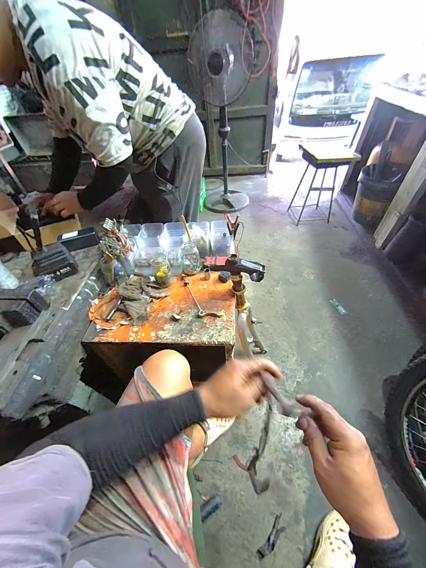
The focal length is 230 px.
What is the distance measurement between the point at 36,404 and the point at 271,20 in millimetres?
2625

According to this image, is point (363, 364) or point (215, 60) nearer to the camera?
point (363, 364)

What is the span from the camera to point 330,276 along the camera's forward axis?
150.3 centimetres

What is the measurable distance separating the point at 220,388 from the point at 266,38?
2.499 m

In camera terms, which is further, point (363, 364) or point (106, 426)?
point (363, 364)

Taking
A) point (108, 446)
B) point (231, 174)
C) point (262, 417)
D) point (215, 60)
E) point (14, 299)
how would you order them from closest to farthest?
point (108, 446) < point (14, 299) < point (262, 417) < point (215, 60) < point (231, 174)

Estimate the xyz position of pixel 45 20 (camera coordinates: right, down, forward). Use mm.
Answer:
(-376, -593, 509)

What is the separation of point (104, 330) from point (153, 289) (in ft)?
0.621

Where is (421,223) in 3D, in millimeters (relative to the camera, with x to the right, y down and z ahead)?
(1152, -333, 1247)

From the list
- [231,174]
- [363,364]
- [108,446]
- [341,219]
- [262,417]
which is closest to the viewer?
[108,446]

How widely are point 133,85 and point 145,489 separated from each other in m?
0.976

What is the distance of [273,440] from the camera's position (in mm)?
843

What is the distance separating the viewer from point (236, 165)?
2.307 metres

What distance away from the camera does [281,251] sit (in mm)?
1607

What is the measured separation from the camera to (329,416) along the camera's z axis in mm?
315

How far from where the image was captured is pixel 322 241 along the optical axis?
168.7 cm

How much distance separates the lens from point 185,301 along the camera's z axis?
0.722 meters

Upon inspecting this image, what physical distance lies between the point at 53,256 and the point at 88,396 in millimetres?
438

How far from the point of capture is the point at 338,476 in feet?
0.932

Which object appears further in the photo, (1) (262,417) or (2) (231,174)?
(2) (231,174)

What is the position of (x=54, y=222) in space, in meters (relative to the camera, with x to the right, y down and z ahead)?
(-0.574, -0.224, 0.821)

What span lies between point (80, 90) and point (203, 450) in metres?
1.117

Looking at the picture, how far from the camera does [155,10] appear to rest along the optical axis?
1725 millimetres
